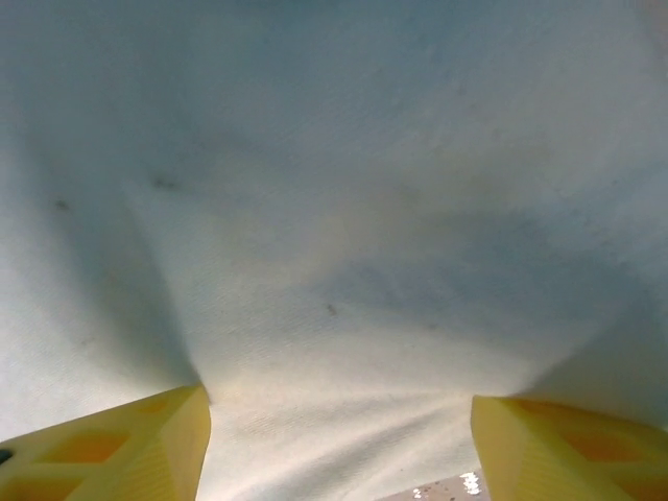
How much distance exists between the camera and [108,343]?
0.314 feet

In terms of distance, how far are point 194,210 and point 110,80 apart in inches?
0.89

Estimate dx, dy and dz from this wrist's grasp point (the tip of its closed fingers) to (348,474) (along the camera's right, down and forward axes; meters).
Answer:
(0.002, 0.027, 0.022)

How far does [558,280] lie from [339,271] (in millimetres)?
38

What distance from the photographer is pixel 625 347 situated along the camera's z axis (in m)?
0.076

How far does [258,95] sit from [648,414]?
9.7 cm

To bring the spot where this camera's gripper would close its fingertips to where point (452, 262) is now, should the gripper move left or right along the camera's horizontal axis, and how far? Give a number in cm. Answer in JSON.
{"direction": "right", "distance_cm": 1.9}

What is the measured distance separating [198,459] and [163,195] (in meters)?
0.057

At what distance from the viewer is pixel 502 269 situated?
7.0 centimetres

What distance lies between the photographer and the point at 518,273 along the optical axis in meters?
0.070

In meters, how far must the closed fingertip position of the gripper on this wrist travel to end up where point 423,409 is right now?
0.019

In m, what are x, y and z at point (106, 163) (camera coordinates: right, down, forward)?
(-0.038, -0.015, 0.067)

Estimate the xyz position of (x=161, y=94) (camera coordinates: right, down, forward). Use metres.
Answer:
(-0.025, -0.023, 0.059)

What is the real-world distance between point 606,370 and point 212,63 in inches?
3.49

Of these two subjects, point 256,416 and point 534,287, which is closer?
point 534,287

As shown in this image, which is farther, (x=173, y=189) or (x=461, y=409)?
(x=461, y=409)

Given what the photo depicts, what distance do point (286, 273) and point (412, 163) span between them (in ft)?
0.102

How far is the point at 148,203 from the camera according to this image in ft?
0.232

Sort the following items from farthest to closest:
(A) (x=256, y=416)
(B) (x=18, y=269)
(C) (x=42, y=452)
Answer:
(A) (x=256, y=416) > (B) (x=18, y=269) > (C) (x=42, y=452)

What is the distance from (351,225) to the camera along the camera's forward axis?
0.225ft

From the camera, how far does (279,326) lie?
0.085 meters

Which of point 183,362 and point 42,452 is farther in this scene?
point 183,362

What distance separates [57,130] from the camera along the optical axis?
6.4 cm

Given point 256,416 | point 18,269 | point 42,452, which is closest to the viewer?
point 42,452

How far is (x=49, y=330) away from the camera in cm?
9.5

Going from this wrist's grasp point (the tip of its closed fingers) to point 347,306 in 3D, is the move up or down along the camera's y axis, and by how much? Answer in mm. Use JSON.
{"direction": "up", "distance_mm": 25}

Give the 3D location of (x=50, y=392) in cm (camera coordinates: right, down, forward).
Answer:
(-7.9, 3.8, 11.2)
